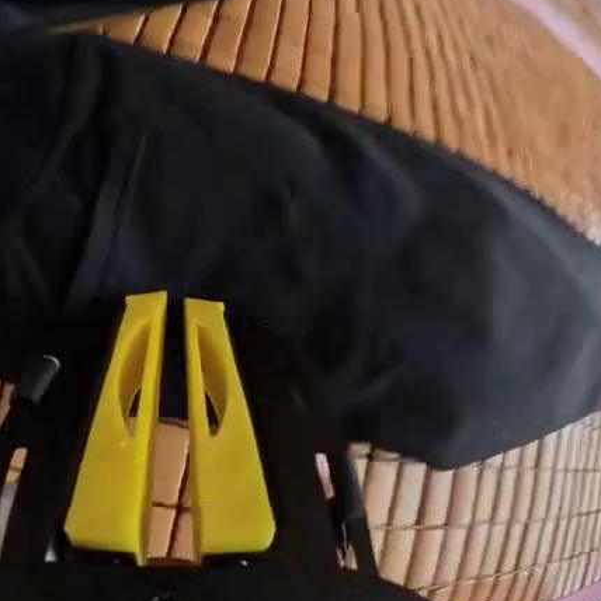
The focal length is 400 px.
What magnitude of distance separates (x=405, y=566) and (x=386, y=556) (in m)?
0.019

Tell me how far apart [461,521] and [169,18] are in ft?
1.301

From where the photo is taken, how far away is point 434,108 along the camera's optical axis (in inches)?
12.42

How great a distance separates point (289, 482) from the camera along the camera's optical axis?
0.237ft

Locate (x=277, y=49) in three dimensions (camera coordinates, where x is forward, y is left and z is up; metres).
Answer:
(0.260, 0.007, 0.184)

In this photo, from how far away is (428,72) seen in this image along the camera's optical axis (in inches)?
13.03

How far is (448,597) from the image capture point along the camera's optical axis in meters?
0.221

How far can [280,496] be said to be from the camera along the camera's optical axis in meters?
0.069

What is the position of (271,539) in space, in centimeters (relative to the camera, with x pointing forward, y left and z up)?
(6.1, 0.3, -4.1)

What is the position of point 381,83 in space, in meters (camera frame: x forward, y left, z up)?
(0.294, -0.073, 0.170)

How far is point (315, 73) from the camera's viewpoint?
0.876 ft

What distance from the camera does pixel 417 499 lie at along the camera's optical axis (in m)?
0.221

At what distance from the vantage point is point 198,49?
0.233 metres

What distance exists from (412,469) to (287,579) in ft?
0.636

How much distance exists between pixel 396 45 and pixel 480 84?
114 millimetres

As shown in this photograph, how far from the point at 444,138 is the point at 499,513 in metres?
0.283

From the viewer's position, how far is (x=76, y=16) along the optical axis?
185mm
